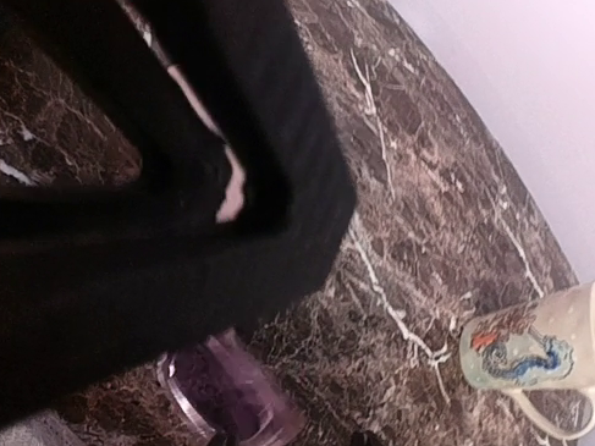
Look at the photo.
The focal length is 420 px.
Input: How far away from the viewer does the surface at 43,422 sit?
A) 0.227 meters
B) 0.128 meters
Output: B
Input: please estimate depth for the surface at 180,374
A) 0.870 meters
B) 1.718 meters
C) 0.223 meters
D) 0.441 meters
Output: C
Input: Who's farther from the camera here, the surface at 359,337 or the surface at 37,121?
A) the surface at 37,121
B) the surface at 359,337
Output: B
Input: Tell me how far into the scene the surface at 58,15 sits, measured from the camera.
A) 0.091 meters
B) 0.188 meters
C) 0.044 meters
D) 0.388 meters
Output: C
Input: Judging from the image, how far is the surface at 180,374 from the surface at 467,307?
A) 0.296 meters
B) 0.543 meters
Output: A
